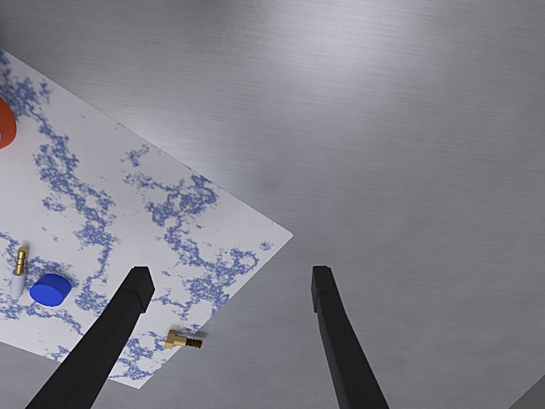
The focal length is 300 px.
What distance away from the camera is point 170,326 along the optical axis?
0.321 meters

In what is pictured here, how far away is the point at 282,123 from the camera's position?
208 mm

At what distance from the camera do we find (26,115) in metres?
0.204

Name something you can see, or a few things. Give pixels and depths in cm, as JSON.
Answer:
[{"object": "cap", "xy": [50, 290], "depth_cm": 27.0}, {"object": "plug", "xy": [19, 274], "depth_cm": 26.9}, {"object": "bolt", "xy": [180, 341], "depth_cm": 31.7}]

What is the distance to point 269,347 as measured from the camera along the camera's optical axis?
34.2cm

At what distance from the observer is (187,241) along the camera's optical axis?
0.858ft

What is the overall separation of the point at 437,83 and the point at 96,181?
252 millimetres

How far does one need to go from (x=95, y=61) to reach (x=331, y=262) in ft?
0.768

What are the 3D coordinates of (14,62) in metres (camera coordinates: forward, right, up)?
(0.187, -0.161, 0.088)

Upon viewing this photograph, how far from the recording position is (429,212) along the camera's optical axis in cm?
24.8

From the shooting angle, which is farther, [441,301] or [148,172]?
[441,301]

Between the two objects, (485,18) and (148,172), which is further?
(148,172)

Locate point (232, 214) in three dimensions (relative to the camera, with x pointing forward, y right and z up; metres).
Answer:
(0.247, -0.033, -0.008)

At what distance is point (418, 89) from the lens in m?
0.198

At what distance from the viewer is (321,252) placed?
0.885 feet

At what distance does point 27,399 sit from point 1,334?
138 millimetres

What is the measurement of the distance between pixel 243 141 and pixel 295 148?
0.037 metres

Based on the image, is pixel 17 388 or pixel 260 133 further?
pixel 17 388
